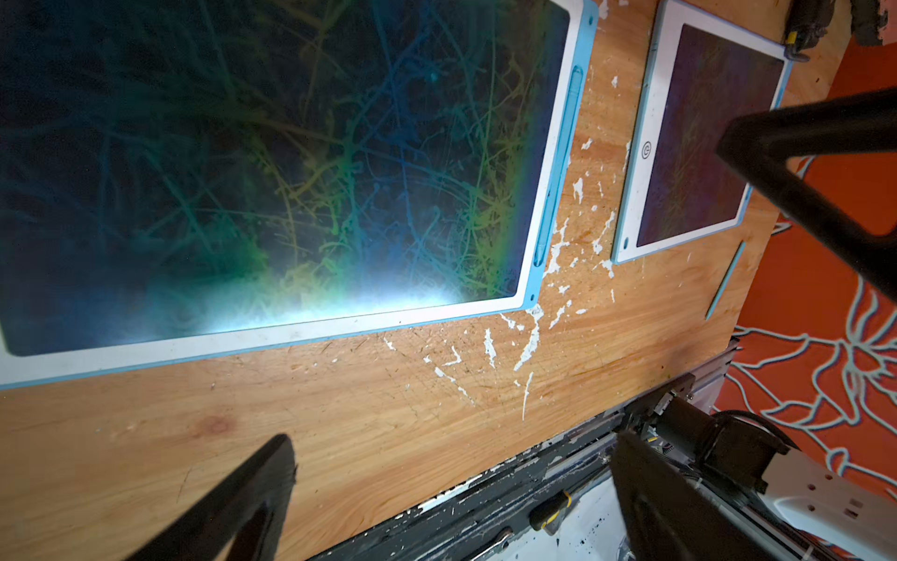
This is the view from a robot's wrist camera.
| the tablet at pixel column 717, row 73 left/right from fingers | right 24.6 centimeters |
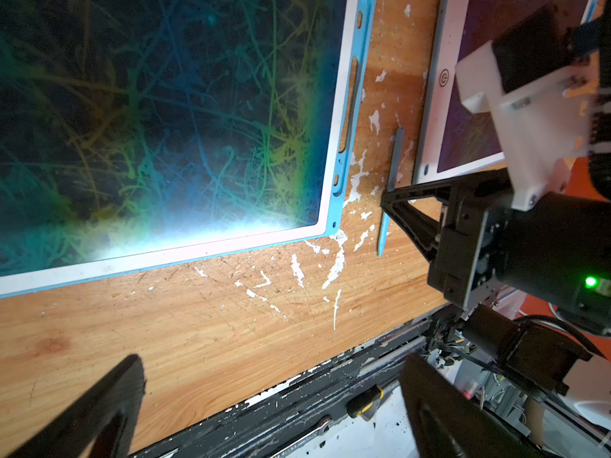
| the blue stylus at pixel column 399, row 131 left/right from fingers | right 11.2 centimeters |
